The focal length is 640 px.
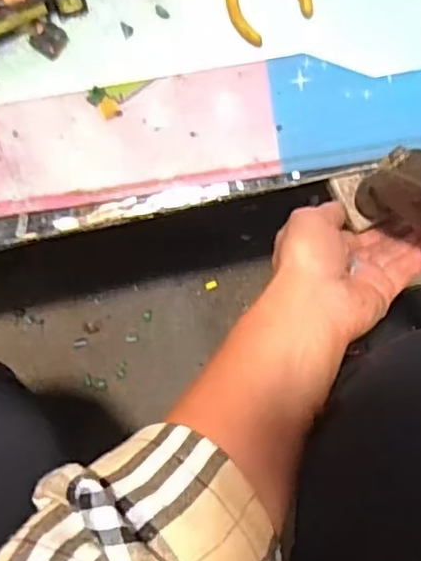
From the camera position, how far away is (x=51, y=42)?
0.432 meters

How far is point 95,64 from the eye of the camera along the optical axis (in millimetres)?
434

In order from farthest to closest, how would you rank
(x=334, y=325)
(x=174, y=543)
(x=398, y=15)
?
(x=398, y=15) > (x=334, y=325) > (x=174, y=543)

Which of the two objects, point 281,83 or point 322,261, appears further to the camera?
point 281,83

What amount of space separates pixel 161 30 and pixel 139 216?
127mm

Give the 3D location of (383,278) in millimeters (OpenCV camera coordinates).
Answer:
(115, -1, 420)

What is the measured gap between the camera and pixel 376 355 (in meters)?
0.339

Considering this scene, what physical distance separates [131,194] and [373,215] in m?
0.169

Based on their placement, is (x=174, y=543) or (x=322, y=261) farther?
(x=322, y=261)

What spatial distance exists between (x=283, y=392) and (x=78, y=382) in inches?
17.01

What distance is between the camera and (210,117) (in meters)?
0.436

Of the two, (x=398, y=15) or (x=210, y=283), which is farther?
(x=210, y=283)

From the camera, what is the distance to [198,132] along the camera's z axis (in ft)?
1.434

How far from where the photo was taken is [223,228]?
71.1 centimetres

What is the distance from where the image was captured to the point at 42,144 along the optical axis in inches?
17.24

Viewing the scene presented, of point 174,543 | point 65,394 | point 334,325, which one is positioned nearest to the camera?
point 174,543

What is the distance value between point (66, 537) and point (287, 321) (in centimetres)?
15.7

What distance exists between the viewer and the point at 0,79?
17.22 inches

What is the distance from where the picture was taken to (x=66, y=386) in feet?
2.353

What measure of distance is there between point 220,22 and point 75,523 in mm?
328

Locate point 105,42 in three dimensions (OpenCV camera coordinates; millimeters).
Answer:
(-71, -161, 436)

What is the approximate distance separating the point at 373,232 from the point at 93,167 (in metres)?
0.202

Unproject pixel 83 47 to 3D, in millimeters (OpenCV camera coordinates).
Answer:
(-85, -157, 434)
